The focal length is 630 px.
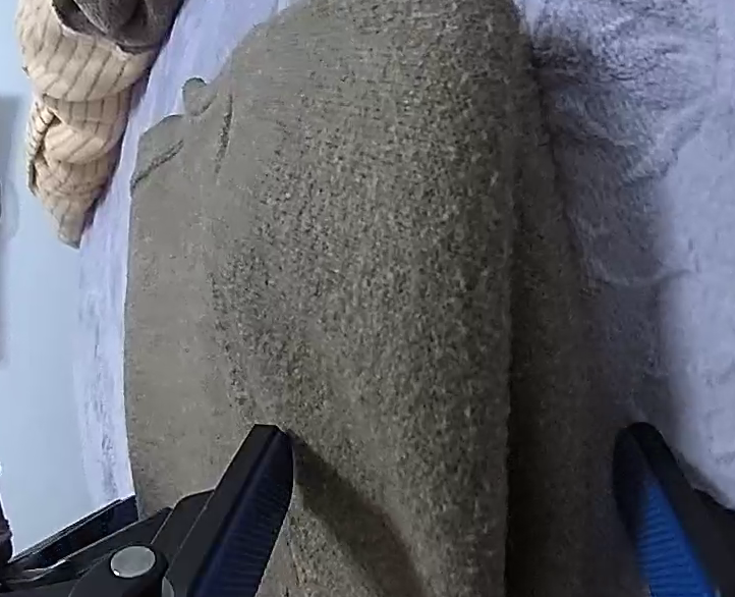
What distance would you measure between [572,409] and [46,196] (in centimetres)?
92.6

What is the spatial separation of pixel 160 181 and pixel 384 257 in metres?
0.175

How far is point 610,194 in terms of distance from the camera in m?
0.090

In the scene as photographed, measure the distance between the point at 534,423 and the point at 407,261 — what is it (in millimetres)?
32

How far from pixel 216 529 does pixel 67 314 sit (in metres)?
1.669

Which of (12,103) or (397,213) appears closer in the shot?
(397,213)

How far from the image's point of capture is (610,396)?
0.310 feet

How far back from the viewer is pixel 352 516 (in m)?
0.106

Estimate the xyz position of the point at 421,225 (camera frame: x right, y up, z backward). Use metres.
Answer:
(0.008, 0.010, -0.089)

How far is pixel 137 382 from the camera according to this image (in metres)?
0.240

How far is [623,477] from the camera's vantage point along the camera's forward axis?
0.293ft

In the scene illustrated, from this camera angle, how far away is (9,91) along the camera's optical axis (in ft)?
5.014

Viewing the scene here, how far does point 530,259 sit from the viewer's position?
9.3cm

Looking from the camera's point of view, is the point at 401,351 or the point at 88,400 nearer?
the point at 401,351

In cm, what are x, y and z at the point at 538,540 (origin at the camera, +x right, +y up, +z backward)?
(2.8, -4.1, -9.7)

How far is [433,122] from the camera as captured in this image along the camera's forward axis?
0.289 feet

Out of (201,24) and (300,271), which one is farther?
(201,24)

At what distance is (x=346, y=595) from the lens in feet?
0.358

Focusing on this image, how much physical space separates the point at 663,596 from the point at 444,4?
0.306 ft

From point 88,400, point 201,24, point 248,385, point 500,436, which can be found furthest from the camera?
point 88,400

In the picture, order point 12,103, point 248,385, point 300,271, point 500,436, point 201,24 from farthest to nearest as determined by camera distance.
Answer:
point 12,103 > point 201,24 > point 248,385 > point 300,271 > point 500,436

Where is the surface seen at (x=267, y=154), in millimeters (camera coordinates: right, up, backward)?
(-21, 29, -126)

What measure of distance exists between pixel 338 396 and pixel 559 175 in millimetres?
53
